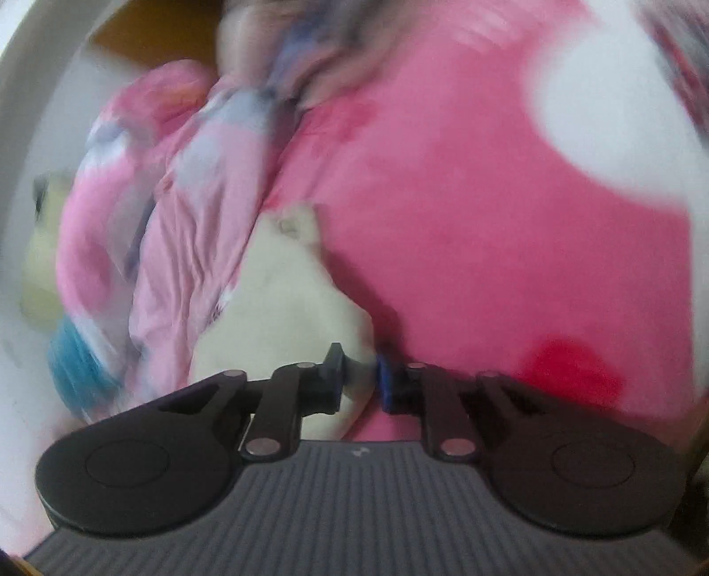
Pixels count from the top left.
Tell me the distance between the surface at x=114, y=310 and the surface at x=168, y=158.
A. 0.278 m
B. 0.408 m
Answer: B
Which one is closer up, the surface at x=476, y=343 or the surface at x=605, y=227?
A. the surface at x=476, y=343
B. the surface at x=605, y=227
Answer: B
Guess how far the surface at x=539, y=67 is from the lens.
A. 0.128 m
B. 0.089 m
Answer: A
